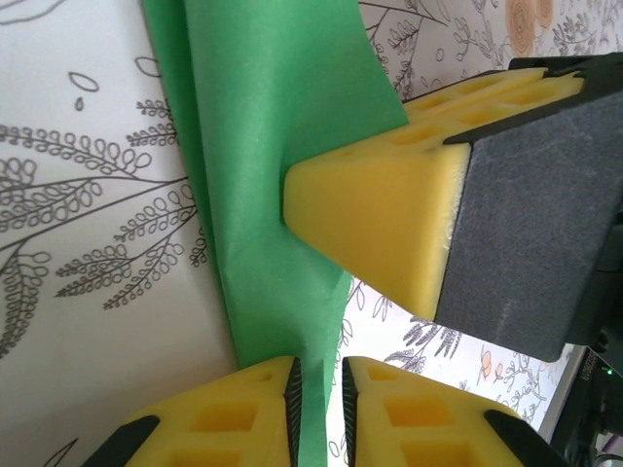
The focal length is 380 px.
- camera-to-point at (78, 141) distance (inches): 2.6
- sensor-to-point at (246, 191) distance (inches): 3.1
- Euclidean the point at (479, 273)–the point at (78, 141) (inches): 3.0
- direct distance the point at (246, 191)–the point at (461, 286) (inches): 1.8
- distance from camera to the point at (481, 361) (inches): 7.3
- depth at the point at (461, 286) (inches): 2.8
- the point at (505, 280) camera distance (inches): 2.8
- distance from camera to the point at (51, 69) (inches): 2.4
